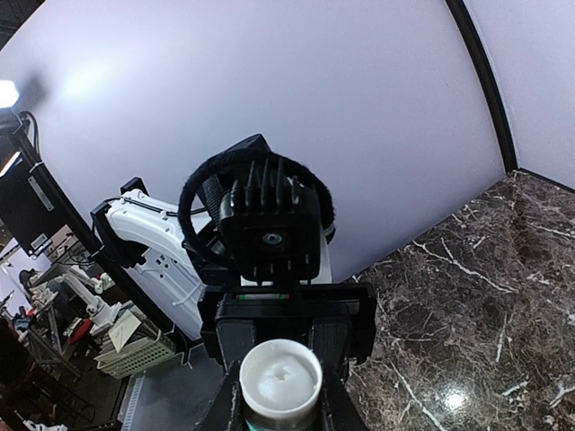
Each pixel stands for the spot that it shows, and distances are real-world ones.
How far do you reckon pixel (470, 35) is from pixel (315, 146)? Reply in plain English.
Around 18.3 inches, point to point.
What's the length of the vector from pixel (393, 288) to pixel (172, 28)? Reply in plain English.
Around 26.7 inches, point to point.
I want to know how far pixel (424, 19) is from the camera. Reply in plain English.
About 21.0 inches from the camera.
Check whether pixel (76, 385) lies at a greater depth than pixel (59, 150). Reply YES or NO.
YES
10 inches — is pixel (172, 28) closer than that to the camera? Reply YES or NO.
NO
Has pixel (315, 146) got more than 10 inches of space between it and the camera? Reply YES or NO.
YES
